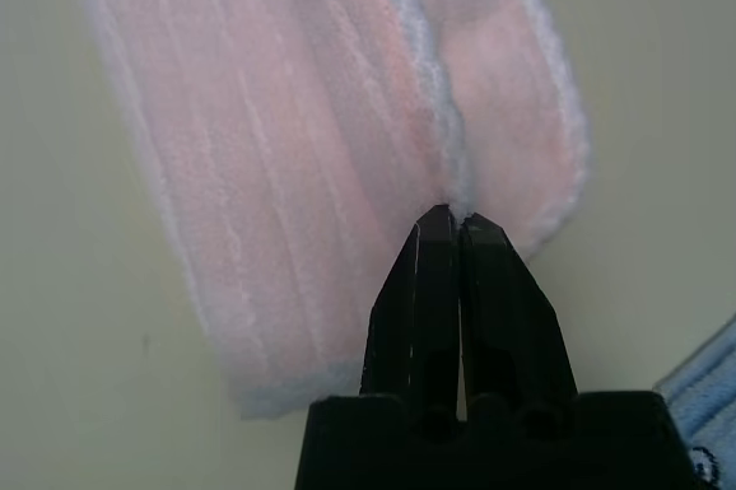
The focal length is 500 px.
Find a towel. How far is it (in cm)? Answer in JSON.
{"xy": [332, 54], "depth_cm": 14.7}
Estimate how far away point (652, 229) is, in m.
0.183
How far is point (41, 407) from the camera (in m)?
0.131
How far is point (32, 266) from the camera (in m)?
0.133
